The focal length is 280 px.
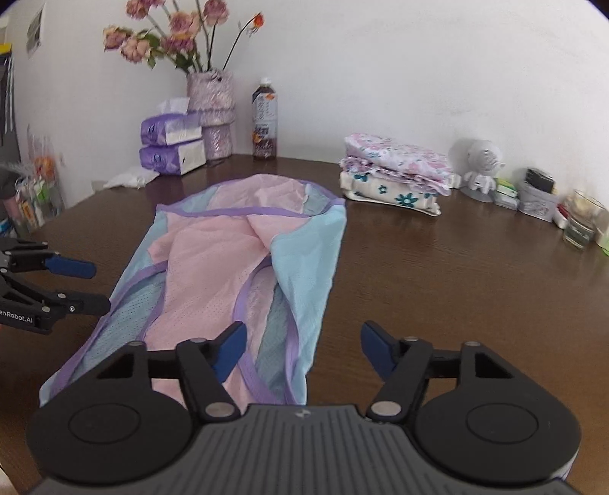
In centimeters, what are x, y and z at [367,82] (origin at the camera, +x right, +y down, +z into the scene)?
(14.7, -40.8, 56.1)

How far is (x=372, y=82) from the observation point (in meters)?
0.56

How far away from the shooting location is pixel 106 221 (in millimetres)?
404

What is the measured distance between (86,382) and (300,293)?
0.21 metres

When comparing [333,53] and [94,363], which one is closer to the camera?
[94,363]

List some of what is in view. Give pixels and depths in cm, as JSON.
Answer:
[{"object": "white speaker", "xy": [481, 167], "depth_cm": 50.7}]

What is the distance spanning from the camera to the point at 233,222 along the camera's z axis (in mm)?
379

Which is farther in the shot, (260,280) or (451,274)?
(451,274)

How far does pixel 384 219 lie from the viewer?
418mm

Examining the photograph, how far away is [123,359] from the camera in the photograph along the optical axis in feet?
0.25

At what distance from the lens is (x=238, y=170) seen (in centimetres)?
60.9

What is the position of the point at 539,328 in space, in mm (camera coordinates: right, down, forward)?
(258, 77, 226)

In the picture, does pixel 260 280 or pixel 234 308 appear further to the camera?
pixel 260 280

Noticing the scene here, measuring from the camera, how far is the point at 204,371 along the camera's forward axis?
7.4 centimetres

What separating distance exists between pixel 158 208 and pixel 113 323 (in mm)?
239

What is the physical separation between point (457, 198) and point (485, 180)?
9.4 cm

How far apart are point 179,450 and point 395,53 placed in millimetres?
714

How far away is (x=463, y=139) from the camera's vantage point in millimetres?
546
